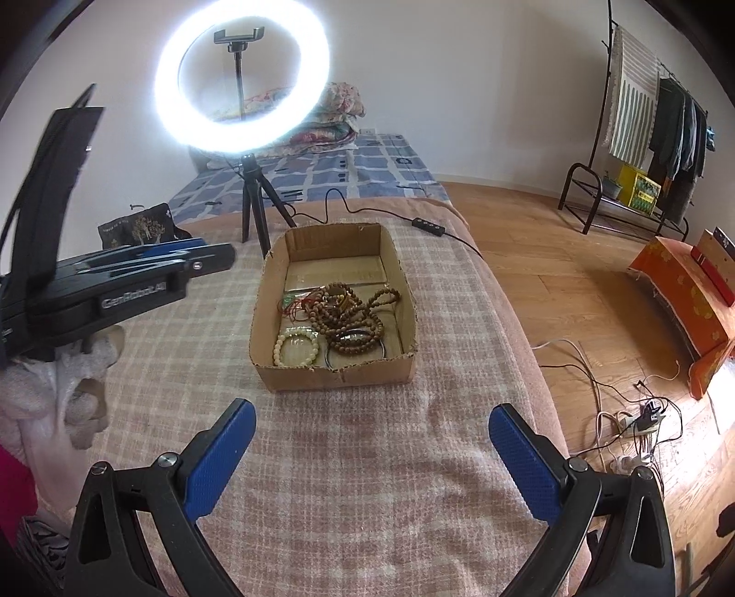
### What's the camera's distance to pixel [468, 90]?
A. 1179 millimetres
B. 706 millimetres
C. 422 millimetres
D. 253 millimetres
A

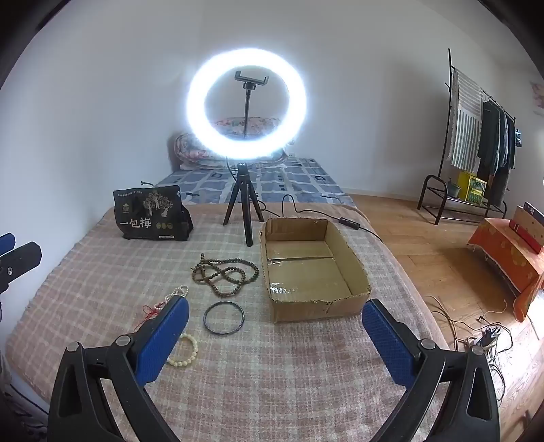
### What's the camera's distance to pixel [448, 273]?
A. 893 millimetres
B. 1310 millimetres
A

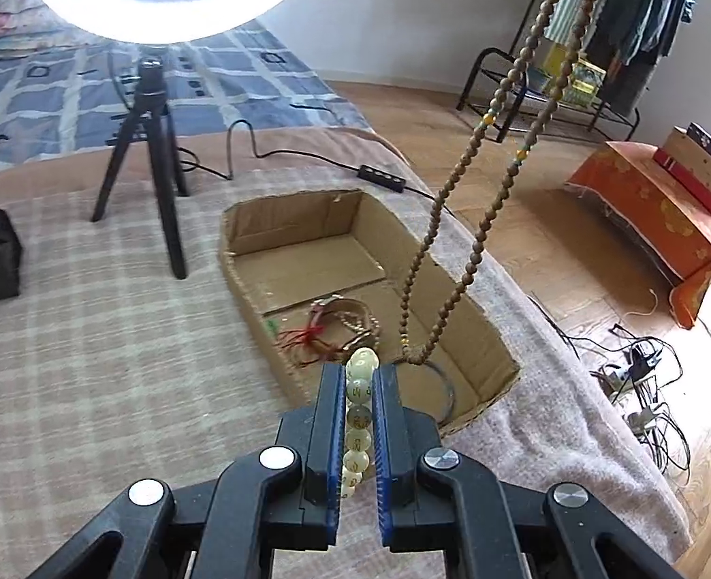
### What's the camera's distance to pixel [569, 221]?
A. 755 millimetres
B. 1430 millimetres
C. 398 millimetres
B

